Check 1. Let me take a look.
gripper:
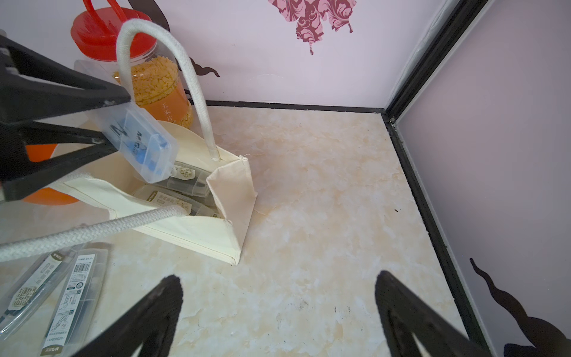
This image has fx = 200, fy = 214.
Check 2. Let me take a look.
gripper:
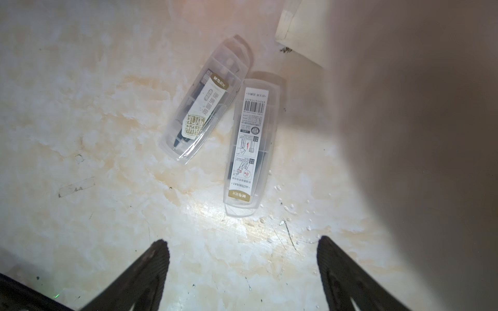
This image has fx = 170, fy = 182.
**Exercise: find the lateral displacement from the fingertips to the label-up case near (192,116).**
Approximately 57 mm to the left.

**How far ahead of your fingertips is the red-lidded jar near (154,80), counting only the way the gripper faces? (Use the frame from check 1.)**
Roughly 309 mm ahead of the tips.

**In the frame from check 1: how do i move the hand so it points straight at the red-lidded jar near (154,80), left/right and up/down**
Just 216 mm to the left and 66 mm up.

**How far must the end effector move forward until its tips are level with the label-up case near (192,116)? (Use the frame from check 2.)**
Looks like 122 mm.

